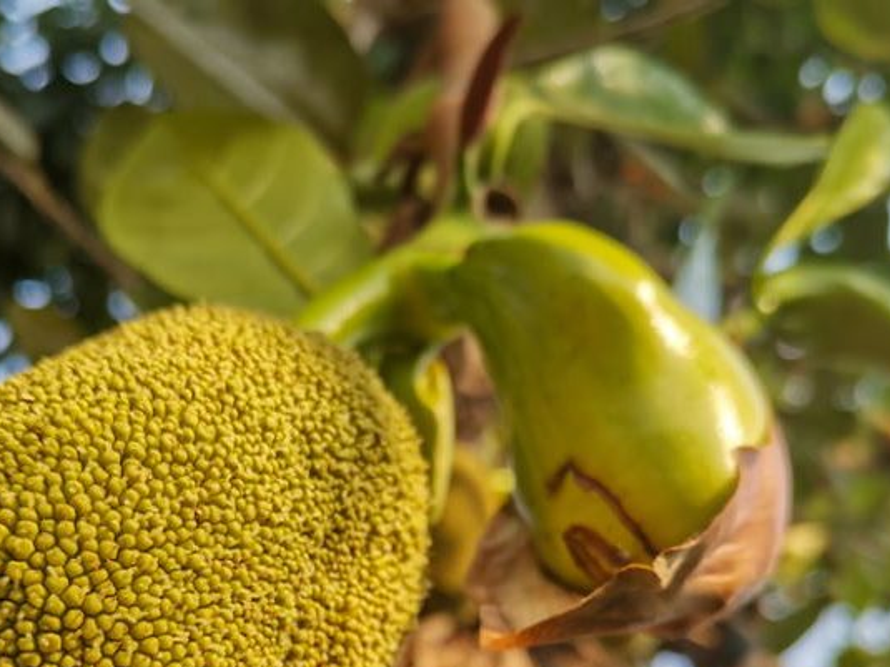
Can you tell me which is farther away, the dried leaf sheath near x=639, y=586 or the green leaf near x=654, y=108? the green leaf
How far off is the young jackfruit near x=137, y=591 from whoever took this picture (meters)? 0.362 meters
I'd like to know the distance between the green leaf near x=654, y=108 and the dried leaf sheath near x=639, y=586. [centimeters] 18.7 centimeters
